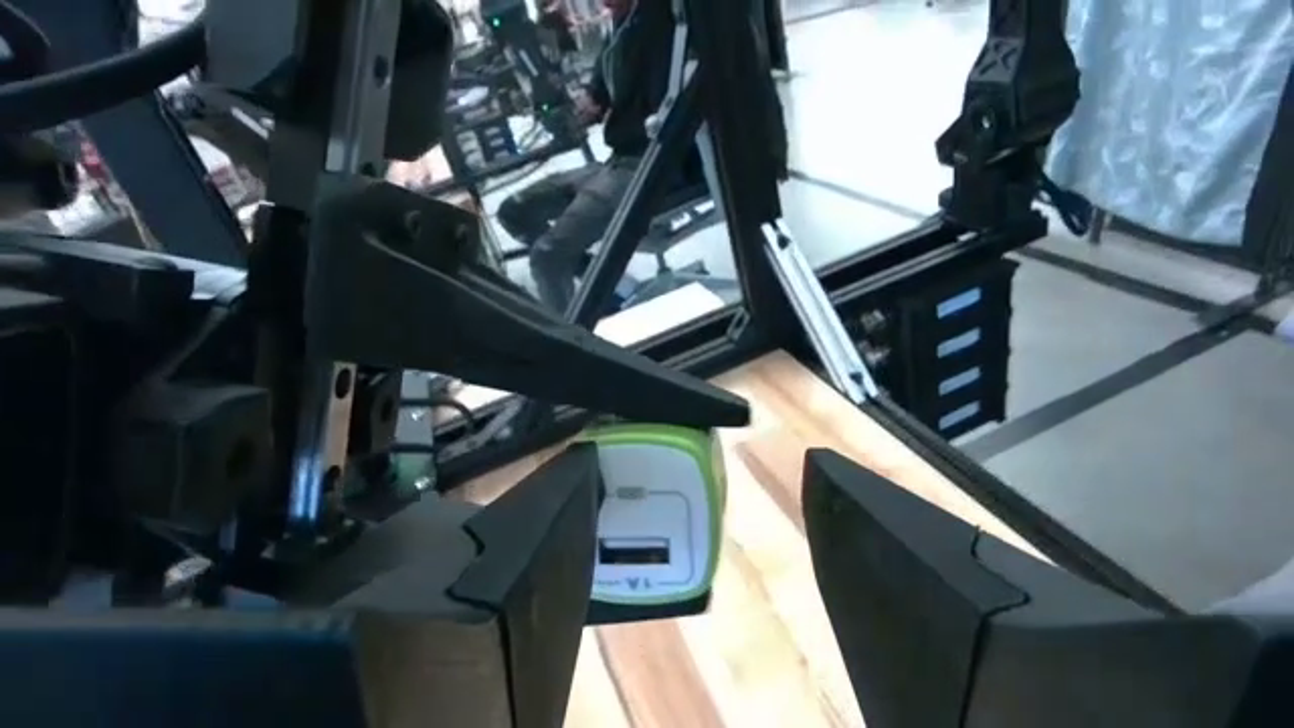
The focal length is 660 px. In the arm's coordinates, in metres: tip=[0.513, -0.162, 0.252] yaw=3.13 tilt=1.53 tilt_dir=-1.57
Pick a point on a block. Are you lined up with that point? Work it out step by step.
Block: at (652, 514)
Where the gripper would land if lowered vertically: (711, 483)
Error right in the picture ≈ -0.010 m
Error up in the picture ≈ -0.004 m
Picture right, in the arm's axes = (cos(yaw), sin(yaw)) = (cos(3.13), sin(3.13)) = (-1.000, 0.012)
Picture up, in the arm's axes = (-sin(yaw), cos(yaw)) = (-0.012, -1.000)
Move = error right * picture right + error up * picture up = -0.010 * (-1.000, 0.012) + (-0.004) * (-0.012, -1.000) = (0.010, 0.004) m
Goal = tip + move = (0.513, -0.162) + (0.010, 0.004) = (0.523, -0.158) m
Length of the move = sqrt(0.010^2 + 0.004^2) = 0.011 m
Lined up (within 0.02 m)? 0.011 < 0.02, so yes
